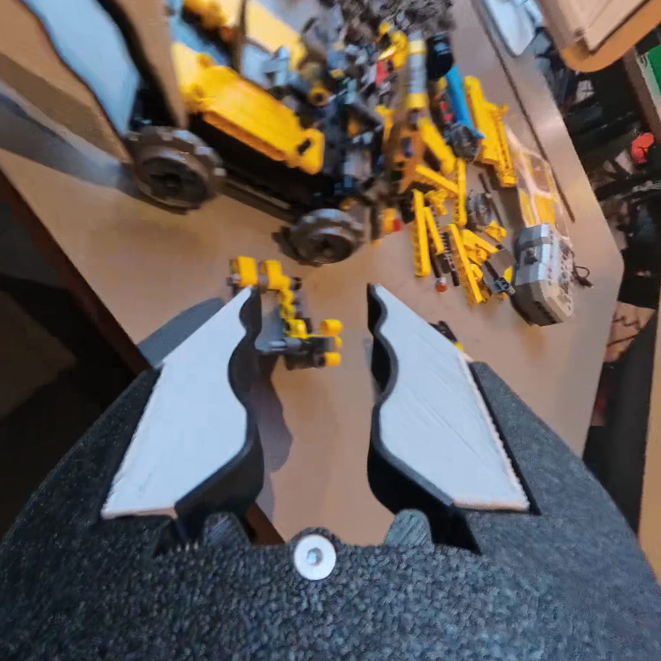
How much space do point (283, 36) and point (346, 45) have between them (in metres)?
0.12

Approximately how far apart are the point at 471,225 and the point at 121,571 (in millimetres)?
348

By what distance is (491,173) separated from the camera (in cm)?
39.4

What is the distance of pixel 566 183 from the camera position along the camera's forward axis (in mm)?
557

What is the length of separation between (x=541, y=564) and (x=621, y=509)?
401 millimetres

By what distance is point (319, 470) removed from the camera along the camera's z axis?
18.7 cm

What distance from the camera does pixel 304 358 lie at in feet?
0.56

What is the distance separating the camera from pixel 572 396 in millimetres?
403

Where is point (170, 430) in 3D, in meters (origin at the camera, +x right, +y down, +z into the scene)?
(-0.033, 0.021, 0.074)

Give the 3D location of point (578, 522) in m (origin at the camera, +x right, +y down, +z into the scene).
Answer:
(0.041, 0.032, 0.062)

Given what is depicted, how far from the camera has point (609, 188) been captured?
1746 mm

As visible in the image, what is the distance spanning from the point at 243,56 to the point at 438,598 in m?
0.20

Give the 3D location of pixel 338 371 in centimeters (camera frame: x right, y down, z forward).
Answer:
(0.4, 2.3, 20.8)

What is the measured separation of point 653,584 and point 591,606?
11mm

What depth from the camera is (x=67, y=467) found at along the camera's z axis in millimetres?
66

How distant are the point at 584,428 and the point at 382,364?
406 mm

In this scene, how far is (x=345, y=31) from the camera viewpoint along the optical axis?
0.27m

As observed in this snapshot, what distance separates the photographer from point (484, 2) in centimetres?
49.4
